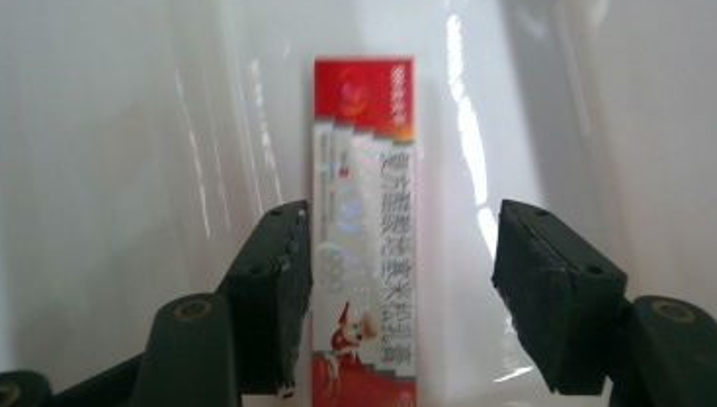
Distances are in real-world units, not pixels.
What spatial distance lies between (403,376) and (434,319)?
34 millimetres

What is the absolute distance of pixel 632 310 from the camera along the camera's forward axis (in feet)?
0.219

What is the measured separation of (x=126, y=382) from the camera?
0.063 m

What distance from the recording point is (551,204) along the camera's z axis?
0.189 meters

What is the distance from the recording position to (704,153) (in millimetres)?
188

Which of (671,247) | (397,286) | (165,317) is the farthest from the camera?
(671,247)

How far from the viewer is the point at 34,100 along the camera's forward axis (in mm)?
203

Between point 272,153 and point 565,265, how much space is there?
147 mm

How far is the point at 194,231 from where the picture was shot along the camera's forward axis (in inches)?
7.70

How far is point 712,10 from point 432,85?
0.443 feet

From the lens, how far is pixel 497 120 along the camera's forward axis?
7.56 inches

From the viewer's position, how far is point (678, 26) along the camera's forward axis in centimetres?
19.2

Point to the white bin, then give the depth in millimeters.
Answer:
(102, 171), 200 millimeters

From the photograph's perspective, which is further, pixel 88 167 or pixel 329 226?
pixel 88 167

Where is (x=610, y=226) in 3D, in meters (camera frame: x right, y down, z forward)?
(0.113, 0.010, 0.187)

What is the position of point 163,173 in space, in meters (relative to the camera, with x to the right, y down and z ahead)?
(-0.090, -0.014, 0.198)

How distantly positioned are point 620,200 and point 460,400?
0.376 feet

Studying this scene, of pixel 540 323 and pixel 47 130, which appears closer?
pixel 540 323
